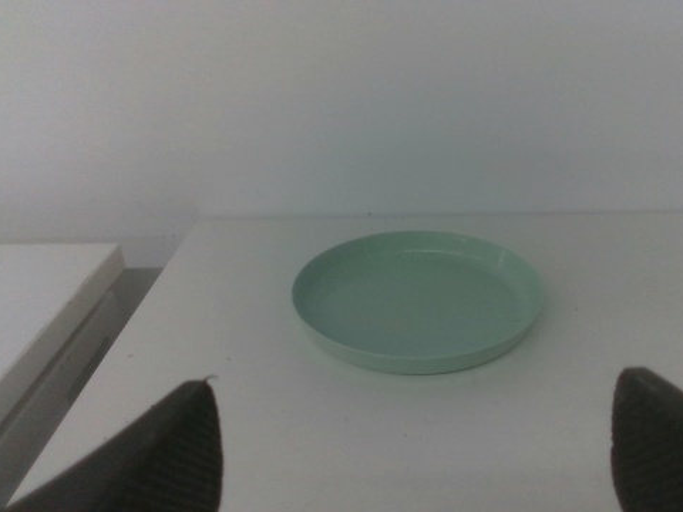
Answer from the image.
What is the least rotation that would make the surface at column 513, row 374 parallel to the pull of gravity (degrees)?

90

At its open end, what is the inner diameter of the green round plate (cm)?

17

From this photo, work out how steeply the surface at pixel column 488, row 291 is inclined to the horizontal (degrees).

1

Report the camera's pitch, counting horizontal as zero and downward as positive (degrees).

27

